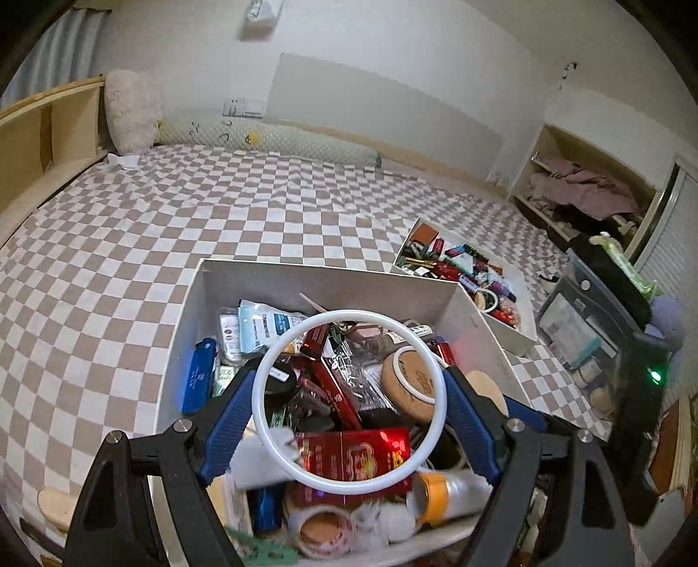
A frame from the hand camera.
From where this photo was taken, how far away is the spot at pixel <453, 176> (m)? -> 1.196m.
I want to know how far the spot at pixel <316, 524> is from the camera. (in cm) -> 14.7cm.
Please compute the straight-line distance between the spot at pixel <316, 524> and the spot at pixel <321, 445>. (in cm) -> 7.0cm.
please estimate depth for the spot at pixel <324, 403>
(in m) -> 0.219m.
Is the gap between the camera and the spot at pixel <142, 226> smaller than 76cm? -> Yes.
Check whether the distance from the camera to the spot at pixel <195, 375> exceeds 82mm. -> Yes.
